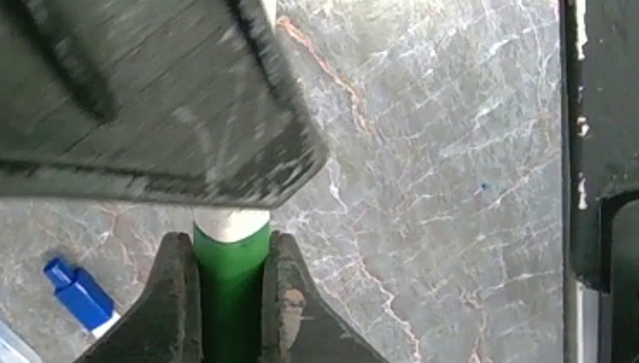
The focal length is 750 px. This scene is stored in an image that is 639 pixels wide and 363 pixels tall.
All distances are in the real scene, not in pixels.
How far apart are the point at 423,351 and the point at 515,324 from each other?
4.4 cm

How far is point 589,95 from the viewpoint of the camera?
31.0cm

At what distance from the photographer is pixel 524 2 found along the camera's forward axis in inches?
11.32

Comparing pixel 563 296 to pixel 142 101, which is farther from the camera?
pixel 563 296

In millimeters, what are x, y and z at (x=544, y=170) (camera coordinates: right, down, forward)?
(94, -5, 324)

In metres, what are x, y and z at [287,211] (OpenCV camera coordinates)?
(-0.014, 0.012, 0.310)

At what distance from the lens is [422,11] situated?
282 millimetres

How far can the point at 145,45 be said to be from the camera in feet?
0.265

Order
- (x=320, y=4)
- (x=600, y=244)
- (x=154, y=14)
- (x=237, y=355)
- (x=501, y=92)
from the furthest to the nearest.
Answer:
1. (x=600, y=244)
2. (x=501, y=92)
3. (x=320, y=4)
4. (x=237, y=355)
5. (x=154, y=14)

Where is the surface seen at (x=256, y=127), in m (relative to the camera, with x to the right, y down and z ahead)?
(-0.008, -0.007, 0.098)

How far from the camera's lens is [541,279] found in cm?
35.0

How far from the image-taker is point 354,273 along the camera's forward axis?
1.085 ft

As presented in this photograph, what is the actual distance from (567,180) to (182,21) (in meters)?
0.277

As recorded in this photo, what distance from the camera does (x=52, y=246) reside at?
29.8 centimetres

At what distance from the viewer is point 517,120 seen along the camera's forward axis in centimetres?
31.0

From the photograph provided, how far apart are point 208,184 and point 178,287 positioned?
0.019 metres

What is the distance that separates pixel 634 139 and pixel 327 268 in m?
0.139

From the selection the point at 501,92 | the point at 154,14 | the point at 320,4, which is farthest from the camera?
the point at 501,92

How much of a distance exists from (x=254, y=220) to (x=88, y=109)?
4.2cm

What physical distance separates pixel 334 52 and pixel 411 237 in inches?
3.60

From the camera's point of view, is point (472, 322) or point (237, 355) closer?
point (237, 355)

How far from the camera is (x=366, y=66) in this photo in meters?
0.288

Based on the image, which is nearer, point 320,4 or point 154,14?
point 154,14
